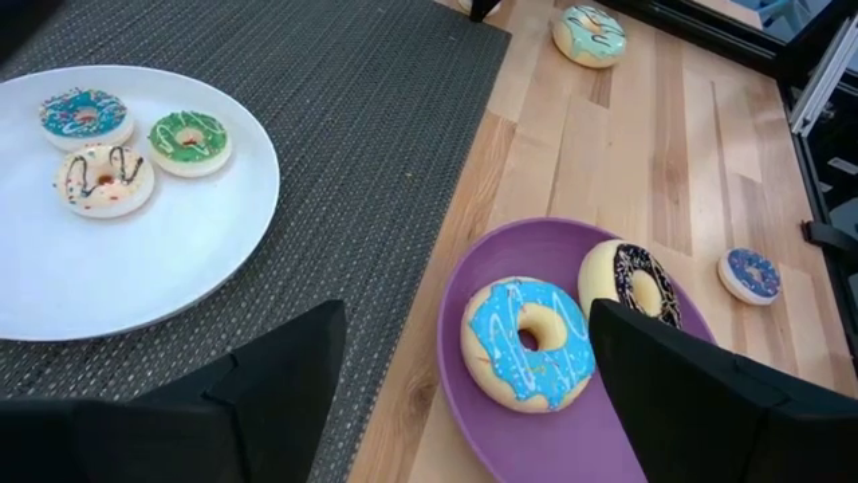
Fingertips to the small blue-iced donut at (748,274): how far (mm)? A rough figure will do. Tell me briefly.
Approximately 341 millimeters.

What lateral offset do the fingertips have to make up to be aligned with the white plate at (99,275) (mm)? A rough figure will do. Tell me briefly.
From here, 195 millimeters to the left.

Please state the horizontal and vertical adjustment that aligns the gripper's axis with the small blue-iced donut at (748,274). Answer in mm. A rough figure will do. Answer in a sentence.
Go 244 millimeters to the right and 84 millimeters down.

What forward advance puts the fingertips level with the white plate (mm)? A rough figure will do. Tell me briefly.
Still 121 millimeters.

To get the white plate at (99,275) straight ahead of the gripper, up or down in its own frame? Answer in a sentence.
To aim directly at the white plate at (99,275), the end effector must shift, in its own frame, down.

